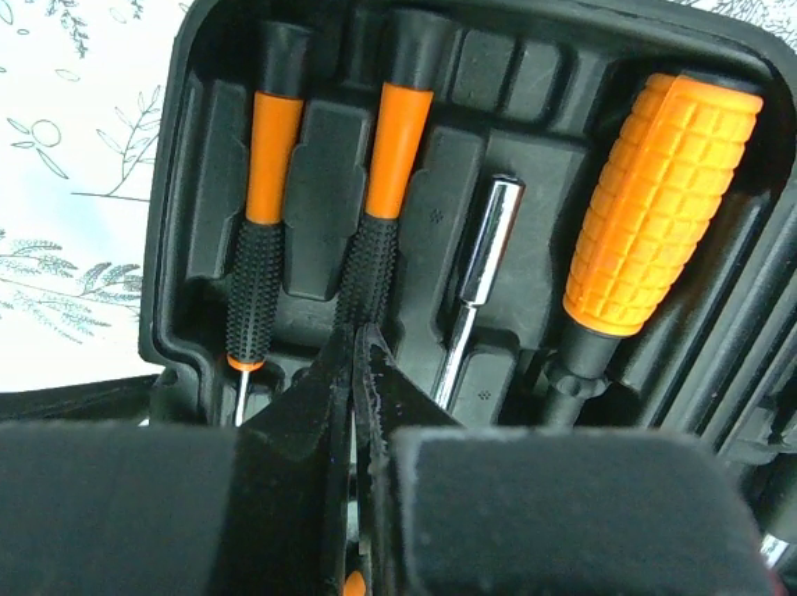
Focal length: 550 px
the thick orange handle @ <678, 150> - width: 0.026 m
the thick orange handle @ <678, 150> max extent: 0.060 m
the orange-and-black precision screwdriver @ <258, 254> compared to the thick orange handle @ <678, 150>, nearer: the thick orange handle
